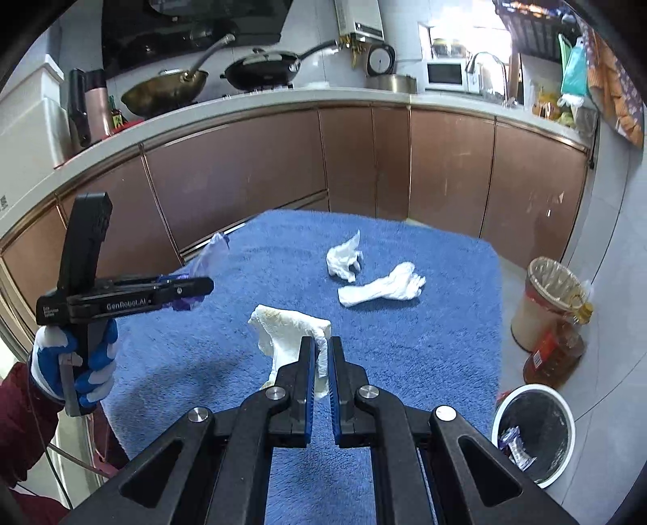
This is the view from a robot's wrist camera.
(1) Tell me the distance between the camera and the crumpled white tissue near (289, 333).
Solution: Roughly 13.9 cm.
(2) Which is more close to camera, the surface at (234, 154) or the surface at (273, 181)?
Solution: The surface at (234, 154).
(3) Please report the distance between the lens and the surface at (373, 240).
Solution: Roughly 47.9 cm.
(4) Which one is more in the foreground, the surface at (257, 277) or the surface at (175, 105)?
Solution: The surface at (257, 277).
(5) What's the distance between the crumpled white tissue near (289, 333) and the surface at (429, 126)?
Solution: Roughly 125.3 cm.
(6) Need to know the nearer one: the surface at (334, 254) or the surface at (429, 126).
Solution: The surface at (334, 254).
